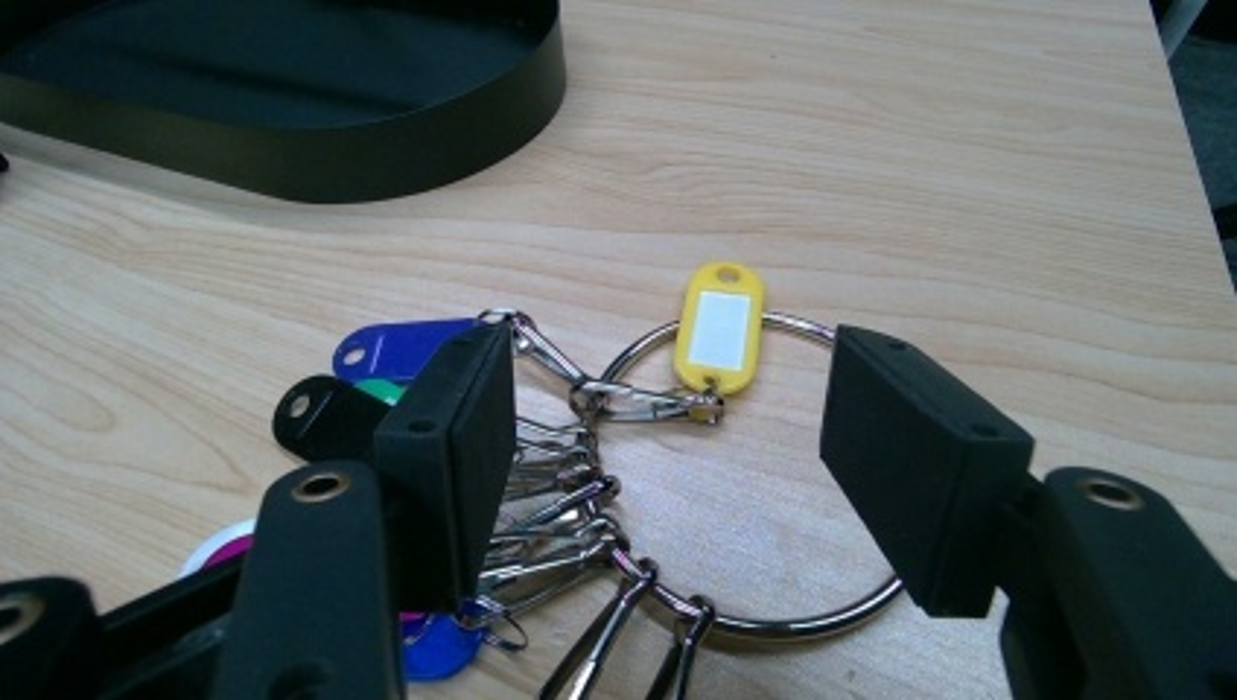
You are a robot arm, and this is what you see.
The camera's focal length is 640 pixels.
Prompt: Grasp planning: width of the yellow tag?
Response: 0.9 in.

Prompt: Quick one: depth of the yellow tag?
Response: 6.9 in.

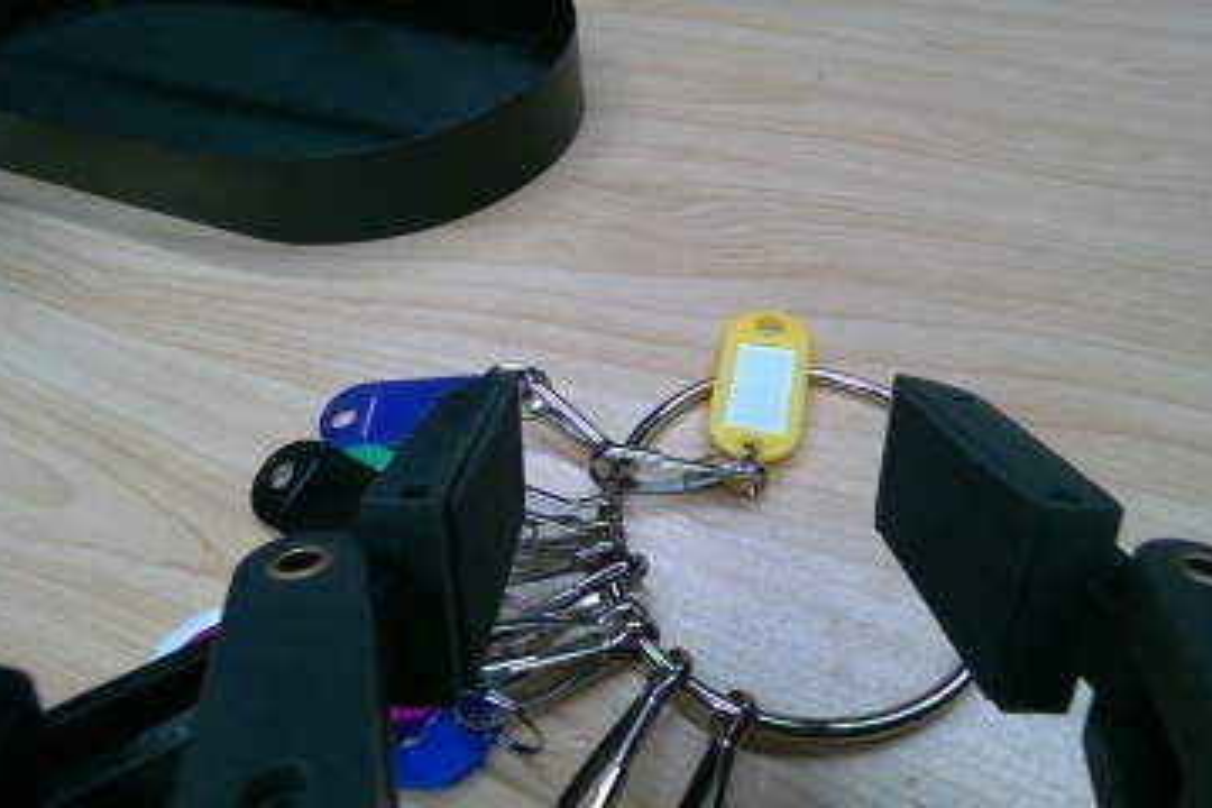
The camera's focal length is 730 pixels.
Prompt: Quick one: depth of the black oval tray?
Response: 10.8 in.

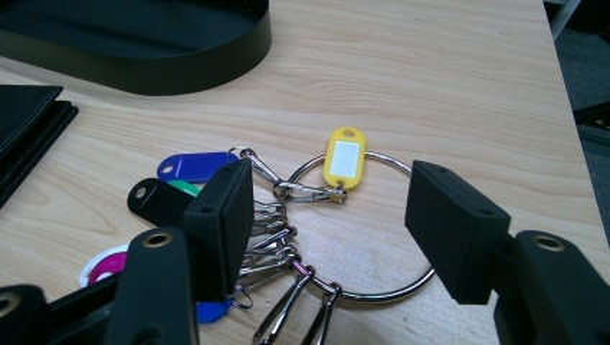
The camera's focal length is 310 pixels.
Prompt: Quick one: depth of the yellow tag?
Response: 6.9 in.

